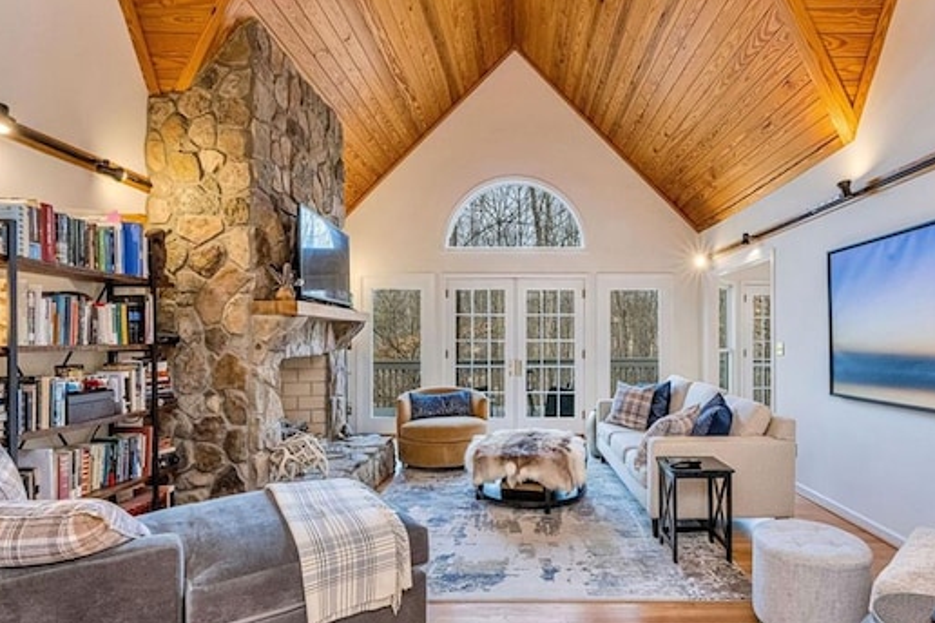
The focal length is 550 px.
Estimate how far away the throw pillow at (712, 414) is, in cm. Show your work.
Edges: (718, 392), (718, 436)
Real span ~ 28.6 cm
Apparent span = 436 - 392 = 44 px
Depth = focal length * real span / apparent span = 550 * 28.6 / 44 = 357.5 cm
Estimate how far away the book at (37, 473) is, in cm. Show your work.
Edges: (38, 447), (38, 499)
Real span ~ 24.1 cm
Apparent span = 499 - 447 = 52 px
Depth = focal length * real span / apparent span = 550 * 24.1 / 52 = 254.9 cm
